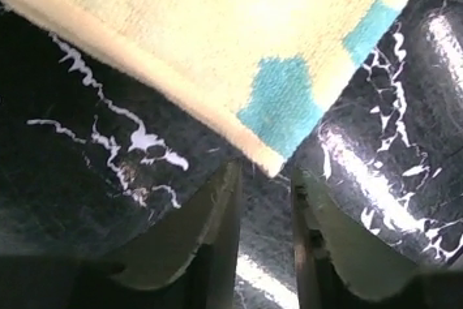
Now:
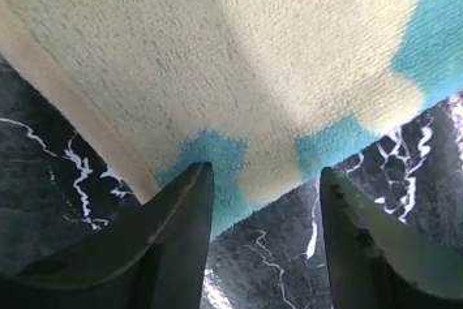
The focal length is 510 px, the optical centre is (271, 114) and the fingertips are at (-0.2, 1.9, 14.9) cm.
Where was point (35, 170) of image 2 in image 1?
[72, 159]
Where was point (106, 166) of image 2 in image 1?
[130, 139]
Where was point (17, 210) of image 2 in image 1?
[68, 198]
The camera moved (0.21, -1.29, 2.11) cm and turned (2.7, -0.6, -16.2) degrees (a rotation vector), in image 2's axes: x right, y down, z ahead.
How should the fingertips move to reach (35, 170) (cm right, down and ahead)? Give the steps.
In image 1: (72, 159)
Lens distortion: small
Corrected for the turn = (72, 159) rotated by (-2.7, 0.6, 16.2) degrees = (70, 126)
Shift in y = 126 - 170 = -44 px
Pixels from centre = 126 - 114 = 12 px
Depth = (focal length · move down - pixels from centre · move ahead) / shift = (510 · (-1.29) - 12 · 2.11) / (-44) = (-657.9 - 25.32) / (-44) = -683.22 / (-44) = 15.5 cm
Right of the camera = (x - centre x) · depth / focal length = (35 - 271) · 15.5 / 510 = -7.2 cm
Down from the camera = (y - centre y) · depth / focal length = (170 - 114) · 15.5 / 510 = 1.7 cm
Offset = (right, down, depth) - fingertips = (-7.2, 1.7, 15.5) - (-0.2, 1.9, 14.9) = (-7.0, -0.2, 0.6) cm
Between the fingers? no
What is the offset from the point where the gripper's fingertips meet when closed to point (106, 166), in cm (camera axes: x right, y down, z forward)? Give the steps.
In image 1: (130, 139)
Lens distortion: small
Corrected for the turn = (130, 139) rotated by (-2.7, 0.6, 16.2) degrees = (131, 123)
Shift in y = 123 - 166 = -43 px
Pixels from centre = 123 - 114 = 9 px
Depth = (focal length · move down - pixels from centre · move ahead) / shift = (510 · (-1.29) - 9 · 2.11) / (-43) = (-657.9 - 18.99) / (-43) = -676.89 / (-43) = 15.7 cm
Right of the camera = (x - centre x) · depth / focal length = (106 - 271) · 15.7 / 510 = -5.1 cm
Down from the camera = (y - centre y) · depth / focal length = (166 - 114) · 15.7 / 510 = 1.6 cm
Offset = (right, down, depth) - fingertips = (-5.1, 1.6, 15.7) - (-0.2, 1.9, 14.9) = (-4.9, -0.3, 0.8) cm
Between the fingers? maybe
